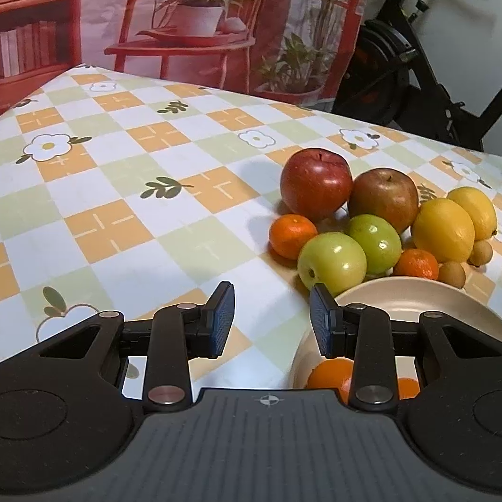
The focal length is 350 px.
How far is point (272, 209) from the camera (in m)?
0.319
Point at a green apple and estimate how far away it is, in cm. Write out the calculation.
Position in the image: (333, 260)
Edges: (301, 279), (361, 247)
Size in pixels = √((361 − 301)² + (279 − 247)²) = 68 px
Actual size ≈ 4.6 cm
Depth = focal length × actual size / size in pixels = 350 × 4.6 / 68 = 23.7 cm
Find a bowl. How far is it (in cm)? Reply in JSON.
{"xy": [404, 296], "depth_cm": 24.2}
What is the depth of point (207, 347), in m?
0.101
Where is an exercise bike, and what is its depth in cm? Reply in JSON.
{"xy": [377, 92], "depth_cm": 137.2}
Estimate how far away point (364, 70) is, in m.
1.361
